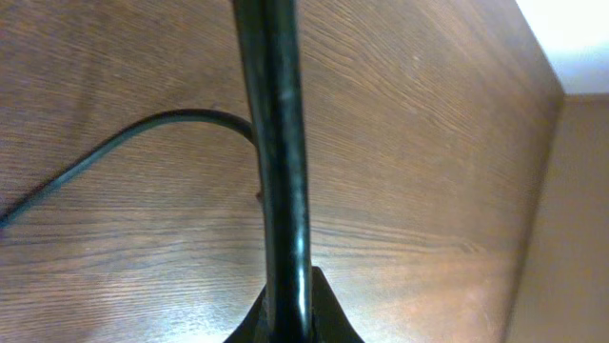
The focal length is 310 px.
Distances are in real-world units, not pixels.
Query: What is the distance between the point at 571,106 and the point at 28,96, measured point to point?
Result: roughly 41.3 inches
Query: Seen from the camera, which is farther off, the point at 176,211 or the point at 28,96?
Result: The point at 176,211, it's more distant.
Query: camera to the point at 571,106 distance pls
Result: It's about 31.0 inches away.
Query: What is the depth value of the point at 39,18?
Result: I'd say 5.6 inches.
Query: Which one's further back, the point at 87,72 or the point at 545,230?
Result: It would be the point at 545,230.
